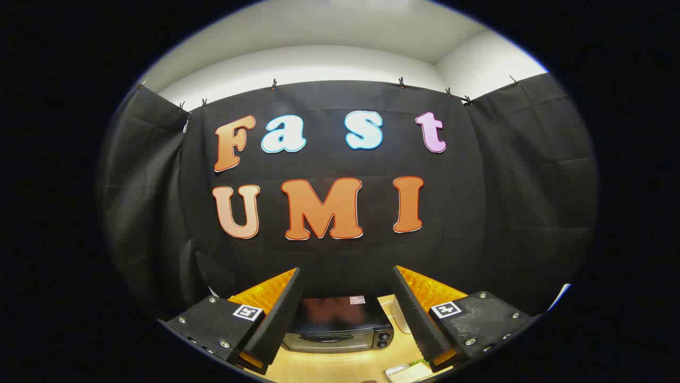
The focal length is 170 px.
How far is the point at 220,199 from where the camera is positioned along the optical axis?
28.50 inches

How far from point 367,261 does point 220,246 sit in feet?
2.554

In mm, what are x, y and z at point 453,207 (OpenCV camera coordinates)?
(566, 55, 782)

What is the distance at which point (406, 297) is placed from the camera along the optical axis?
0.097 m

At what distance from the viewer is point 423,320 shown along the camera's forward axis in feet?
0.203

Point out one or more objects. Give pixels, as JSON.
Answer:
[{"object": "light wooden table", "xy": [345, 364]}]

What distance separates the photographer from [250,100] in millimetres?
744

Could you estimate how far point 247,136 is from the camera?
740 mm

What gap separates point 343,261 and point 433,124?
942mm

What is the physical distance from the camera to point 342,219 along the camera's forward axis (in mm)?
736

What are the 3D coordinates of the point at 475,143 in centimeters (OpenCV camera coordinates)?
(80.2, -38.8, 79.5)

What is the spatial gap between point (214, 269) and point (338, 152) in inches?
40.45

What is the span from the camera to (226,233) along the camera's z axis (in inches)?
28.78

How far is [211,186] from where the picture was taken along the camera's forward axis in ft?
2.384

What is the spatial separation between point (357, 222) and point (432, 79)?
1.215 metres
